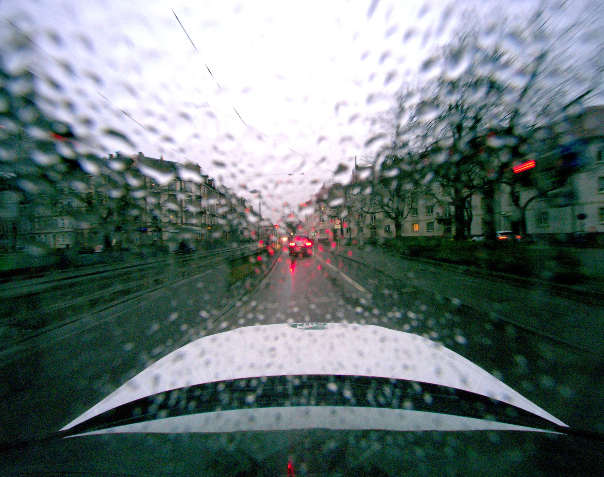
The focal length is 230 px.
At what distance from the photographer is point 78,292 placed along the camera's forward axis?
207 centimetres

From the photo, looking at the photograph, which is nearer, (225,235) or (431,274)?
(431,274)

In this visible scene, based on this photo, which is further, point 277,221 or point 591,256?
point 277,221

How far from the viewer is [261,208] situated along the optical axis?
41.0 ft

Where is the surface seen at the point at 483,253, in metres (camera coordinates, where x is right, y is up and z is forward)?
(7.15, -0.67, 9.11)

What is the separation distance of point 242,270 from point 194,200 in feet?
171

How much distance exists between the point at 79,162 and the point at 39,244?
0.91 m

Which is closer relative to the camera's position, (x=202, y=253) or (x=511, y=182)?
(x=511, y=182)

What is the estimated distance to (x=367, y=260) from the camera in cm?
1324

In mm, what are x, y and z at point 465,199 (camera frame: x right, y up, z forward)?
(12800, 2988, 18200)

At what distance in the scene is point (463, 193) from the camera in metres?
17.9

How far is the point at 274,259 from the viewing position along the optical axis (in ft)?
50.3

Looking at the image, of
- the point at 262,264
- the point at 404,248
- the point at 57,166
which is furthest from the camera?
the point at 404,248

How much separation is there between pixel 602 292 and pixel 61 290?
29.5 ft

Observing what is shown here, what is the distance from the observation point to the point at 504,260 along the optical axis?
7.53 metres

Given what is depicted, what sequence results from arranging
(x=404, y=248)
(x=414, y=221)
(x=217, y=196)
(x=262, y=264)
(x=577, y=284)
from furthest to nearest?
(x=217, y=196) > (x=414, y=221) > (x=404, y=248) > (x=262, y=264) > (x=577, y=284)

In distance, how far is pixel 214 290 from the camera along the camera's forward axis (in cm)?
619

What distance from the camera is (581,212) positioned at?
2303cm

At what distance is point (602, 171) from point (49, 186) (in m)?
51.5

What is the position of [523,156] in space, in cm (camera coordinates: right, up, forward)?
(423, 155, 439)

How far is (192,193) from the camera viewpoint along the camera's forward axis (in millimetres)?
52700

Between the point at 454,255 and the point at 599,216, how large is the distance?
25731 millimetres

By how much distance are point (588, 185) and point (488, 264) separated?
2729 centimetres
